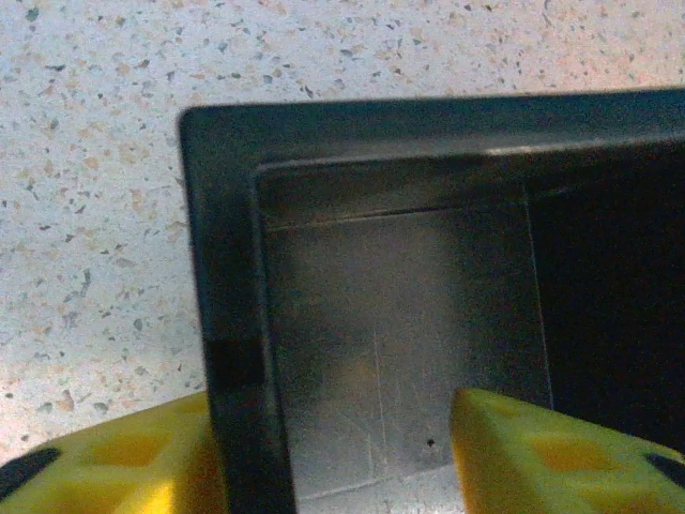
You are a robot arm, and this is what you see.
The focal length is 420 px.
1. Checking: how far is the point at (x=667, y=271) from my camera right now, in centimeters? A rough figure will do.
Around 11 cm.
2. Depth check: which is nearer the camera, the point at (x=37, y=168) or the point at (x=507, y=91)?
The point at (x=37, y=168), it seems.
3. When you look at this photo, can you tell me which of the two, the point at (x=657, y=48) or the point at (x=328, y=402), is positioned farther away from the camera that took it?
I'd go with the point at (x=657, y=48).
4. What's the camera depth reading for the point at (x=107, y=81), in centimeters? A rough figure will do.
Maybe 13 cm.
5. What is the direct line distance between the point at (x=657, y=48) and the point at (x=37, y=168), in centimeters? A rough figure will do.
Estimated: 23 cm.
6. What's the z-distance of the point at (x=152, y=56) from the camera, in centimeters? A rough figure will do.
I'd estimate 13 cm.
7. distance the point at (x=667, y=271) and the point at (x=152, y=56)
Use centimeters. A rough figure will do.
My estimate is 16 cm.
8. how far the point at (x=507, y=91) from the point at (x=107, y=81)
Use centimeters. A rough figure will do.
Just about 14 cm.
